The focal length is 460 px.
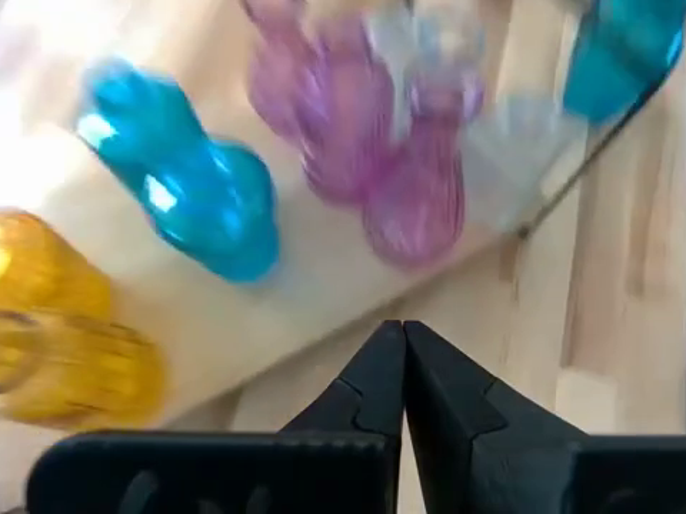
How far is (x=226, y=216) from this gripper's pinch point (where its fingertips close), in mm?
163

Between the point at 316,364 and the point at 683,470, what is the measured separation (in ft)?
1.036

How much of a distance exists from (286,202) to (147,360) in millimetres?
140

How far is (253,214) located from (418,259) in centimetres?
11.4

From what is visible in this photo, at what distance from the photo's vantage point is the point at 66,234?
13.19 inches

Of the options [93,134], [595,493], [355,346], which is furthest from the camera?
[355,346]

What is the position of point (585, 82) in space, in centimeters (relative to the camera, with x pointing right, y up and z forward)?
(20.8, 15.0, 38.6)

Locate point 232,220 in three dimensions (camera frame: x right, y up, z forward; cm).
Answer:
(-5.8, 1.9, 24.9)

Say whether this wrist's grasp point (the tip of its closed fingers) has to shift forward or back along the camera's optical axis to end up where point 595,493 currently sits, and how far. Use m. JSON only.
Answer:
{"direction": "back", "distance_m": 0.074}

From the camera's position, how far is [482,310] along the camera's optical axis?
13.81 inches

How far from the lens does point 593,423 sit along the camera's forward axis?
0.318m

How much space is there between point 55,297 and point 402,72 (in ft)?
0.743

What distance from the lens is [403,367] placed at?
0.262ft

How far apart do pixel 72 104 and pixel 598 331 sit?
0.490 meters

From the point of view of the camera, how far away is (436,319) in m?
0.349

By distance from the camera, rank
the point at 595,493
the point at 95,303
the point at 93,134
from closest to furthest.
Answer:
the point at 595,493 → the point at 93,134 → the point at 95,303

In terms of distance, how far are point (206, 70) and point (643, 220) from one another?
0.412 metres

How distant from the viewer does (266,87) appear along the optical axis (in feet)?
1.014

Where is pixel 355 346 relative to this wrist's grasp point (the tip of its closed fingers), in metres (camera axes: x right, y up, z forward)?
(-0.006, -0.047, 0.236)

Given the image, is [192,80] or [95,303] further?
[192,80]

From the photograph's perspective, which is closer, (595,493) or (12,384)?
(595,493)

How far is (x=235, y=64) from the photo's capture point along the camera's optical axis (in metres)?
0.443

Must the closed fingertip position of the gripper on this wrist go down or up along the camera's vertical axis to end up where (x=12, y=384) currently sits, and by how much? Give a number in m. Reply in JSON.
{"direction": "down", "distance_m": 0.034}

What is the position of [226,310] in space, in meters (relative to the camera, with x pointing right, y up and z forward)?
(-0.077, -0.036, 0.312)

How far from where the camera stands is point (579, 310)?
348mm

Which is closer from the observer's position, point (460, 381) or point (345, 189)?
point (460, 381)

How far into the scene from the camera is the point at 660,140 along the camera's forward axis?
40.0 centimetres
